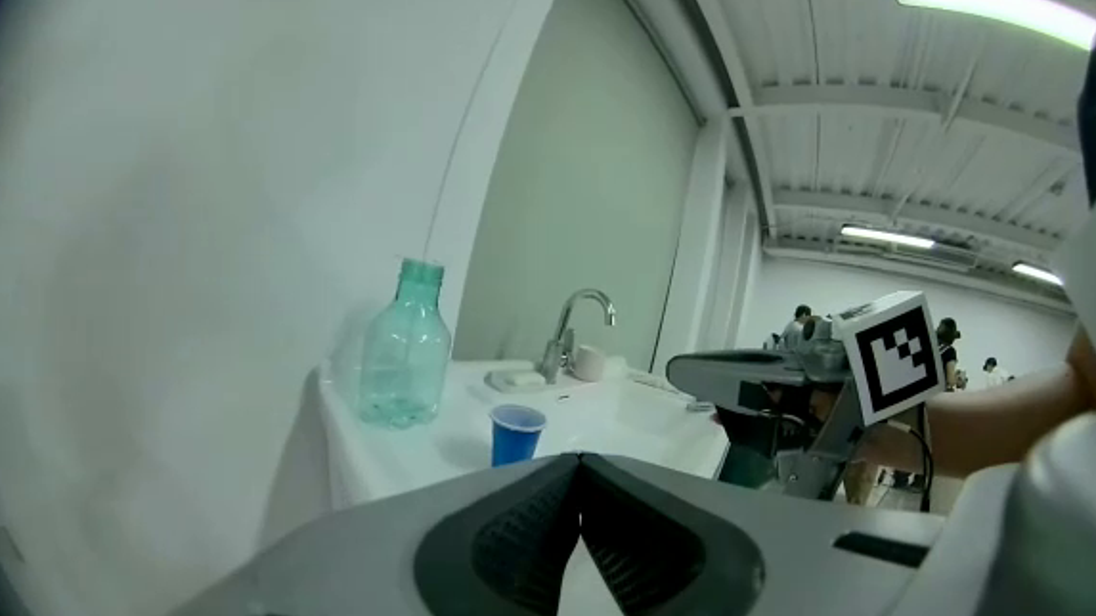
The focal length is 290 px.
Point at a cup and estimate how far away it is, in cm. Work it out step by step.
Position in the image: (517, 435)
Edge pixels: (493, 435), (541, 433)
Size in the image = √((541 − 493)² + (435 − 433)²) = 48 px
Physical size ≈ 5.7 cm
Depth = focal length × physical size / size in the image = 290 × 5.7 / 48 = 34.4 cm
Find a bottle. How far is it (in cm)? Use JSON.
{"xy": [406, 347], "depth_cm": 37.1}
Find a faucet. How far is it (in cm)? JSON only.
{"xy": [553, 356], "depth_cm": 73.5}
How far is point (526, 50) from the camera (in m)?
0.542
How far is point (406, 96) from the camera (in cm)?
39.4
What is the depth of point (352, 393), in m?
0.377
